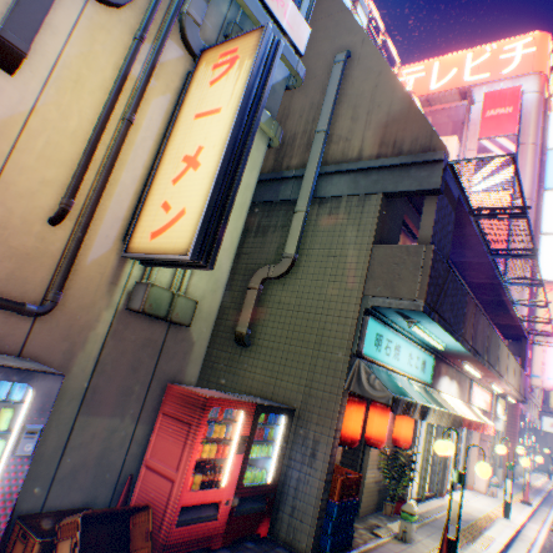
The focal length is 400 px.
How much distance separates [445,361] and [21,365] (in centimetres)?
1080

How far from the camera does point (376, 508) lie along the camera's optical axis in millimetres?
10012

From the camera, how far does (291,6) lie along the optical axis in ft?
25.1

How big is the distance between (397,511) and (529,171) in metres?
26.3

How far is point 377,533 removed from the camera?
834 cm

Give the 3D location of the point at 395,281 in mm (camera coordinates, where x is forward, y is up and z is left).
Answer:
(7221, -79, -2191)

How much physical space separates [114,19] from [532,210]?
95.6ft

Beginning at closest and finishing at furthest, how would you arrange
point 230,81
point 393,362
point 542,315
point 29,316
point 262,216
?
point 29,316, point 230,81, point 393,362, point 262,216, point 542,315

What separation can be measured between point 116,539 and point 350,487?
4.01 meters

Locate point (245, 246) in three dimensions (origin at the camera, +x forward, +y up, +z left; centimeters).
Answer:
(980, 75, 73)

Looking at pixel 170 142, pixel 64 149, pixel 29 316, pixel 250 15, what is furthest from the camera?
pixel 250 15

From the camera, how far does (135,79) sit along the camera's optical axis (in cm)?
558

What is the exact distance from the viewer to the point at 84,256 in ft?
17.1

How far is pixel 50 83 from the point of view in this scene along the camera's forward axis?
4.76 m

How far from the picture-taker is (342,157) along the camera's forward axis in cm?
891

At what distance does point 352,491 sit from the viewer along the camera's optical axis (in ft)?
24.2

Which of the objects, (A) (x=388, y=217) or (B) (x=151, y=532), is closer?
(B) (x=151, y=532)

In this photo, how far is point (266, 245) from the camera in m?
9.39

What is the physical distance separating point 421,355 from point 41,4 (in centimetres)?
959

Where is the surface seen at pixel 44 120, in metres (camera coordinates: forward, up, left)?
(4.74, 1.83, 2.69)

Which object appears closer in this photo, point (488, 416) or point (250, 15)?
point (250, 15)

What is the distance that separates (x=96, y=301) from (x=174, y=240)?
1500 mm

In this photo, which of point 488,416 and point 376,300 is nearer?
point 376,300
